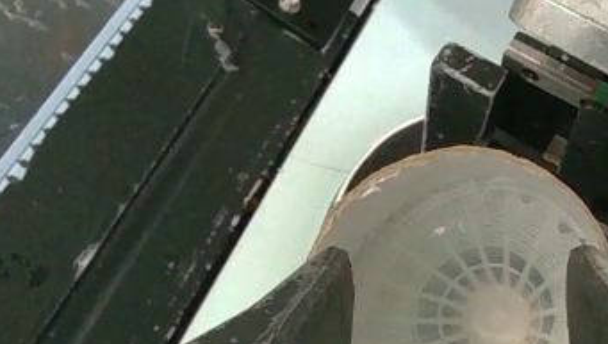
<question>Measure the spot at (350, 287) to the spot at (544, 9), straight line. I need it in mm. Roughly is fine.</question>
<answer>78 millimeters.</answer>
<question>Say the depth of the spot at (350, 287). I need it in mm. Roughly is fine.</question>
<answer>145 millimeters.</answer>
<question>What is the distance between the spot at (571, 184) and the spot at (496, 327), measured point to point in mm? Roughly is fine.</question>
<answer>107 millimeters.</answer>
